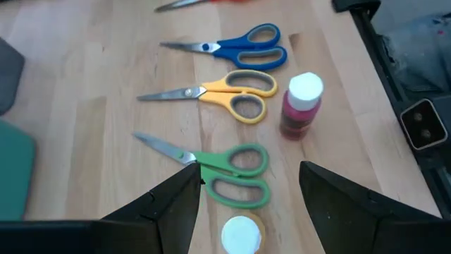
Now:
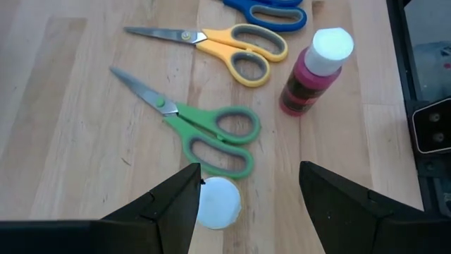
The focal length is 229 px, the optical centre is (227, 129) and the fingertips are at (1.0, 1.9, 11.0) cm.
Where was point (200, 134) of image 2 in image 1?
[218, 175]
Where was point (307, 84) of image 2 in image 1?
[295, 118]
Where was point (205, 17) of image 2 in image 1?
[201, 71]
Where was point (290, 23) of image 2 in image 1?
[274, 61]
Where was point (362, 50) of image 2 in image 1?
[342, 67]
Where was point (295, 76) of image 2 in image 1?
[285, 113]
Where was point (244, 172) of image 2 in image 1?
[263, 200]
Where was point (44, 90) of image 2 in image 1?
[84, 163]
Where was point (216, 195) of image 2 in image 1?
[238, 232]
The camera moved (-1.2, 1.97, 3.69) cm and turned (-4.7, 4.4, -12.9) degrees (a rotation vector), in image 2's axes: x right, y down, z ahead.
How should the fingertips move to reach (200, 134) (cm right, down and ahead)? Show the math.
In image 1: (218, 175)
Lens distortion: small
With the camera's turn undone = (218, 175) rotated by (4.7, -4.4, 12.9) degrees = (193, 151)
Parallax in y = 151 - 134 = 17 px
Pixels from centre = 151 - 129 = 22 px
Depth = (focal length × move down - pixels from centre × move ahead) / parallax = (229 × 1.97 - 22 × 3.69) / 17 = (451.13 - 81.18) / 17 = 369.95 / 17 = 21.8 cm
Right of the camera = (x - centre x) × depth / focal length = (200 - 227) × 21.8 / 229 = -2.6 cm
Down from the camera = (y - centre y) × depth / focal length = (134 - 129) × 21.8 / 229 = 0.5 cm
Offset = (right, down, depth) - fingertips = (-2.6, 0.5, 21.8) - (1.0, 1.9, 11.0) = (-3.6, -1.4, 10.8) cm
If I closed now, would that point be between the fingertips? no
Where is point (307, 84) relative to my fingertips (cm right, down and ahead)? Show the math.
In image 1: (295, 118)
Lens distortion: small
With the camera's turn undone = (295, 118) rotated by (4.7, -4.4, 12.9) degrees = (279, 113)
Parallax in y = 113 - 84 = 29 px
Pixels from centre = 113 - 129 = -16 px
Depth = (focal length × move down - pixels from centre × move ahead) / parallax = (229 × 1.97 - (-16) × 3.69) / 29 = (451.13 - (-59.04)) / 29 = 510.17 / 29 = 17.6 cm
Right of the camera = (x - centre x) × depth / focal length = (307 - 227) × 17.6 / 229 = 6.1 cm
Down from the camera = (y - centre y) × depth / focal length = (84 - 129) × 17.6 / 229 = -3.5 cm
Offset = (right, down, depth) - fingertips = (6.1, -3.5, 17.6) - (1.0, 1.9, 11.0) = (5.1, -5.4, 6.6) cm
If I closed now, would that point be between the fingertips? no
